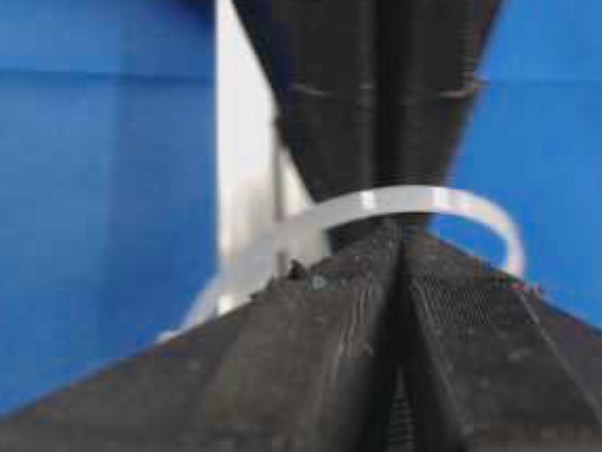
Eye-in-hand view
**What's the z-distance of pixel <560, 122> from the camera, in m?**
about 0.316 meters

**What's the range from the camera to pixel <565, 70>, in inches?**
about 12.9 inches

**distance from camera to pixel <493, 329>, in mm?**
about 106 millimeters

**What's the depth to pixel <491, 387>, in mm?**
about 89 millimeters

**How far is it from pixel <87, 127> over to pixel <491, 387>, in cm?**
about 22.4 centimeters

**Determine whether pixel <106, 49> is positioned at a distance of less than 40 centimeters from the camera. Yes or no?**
yes

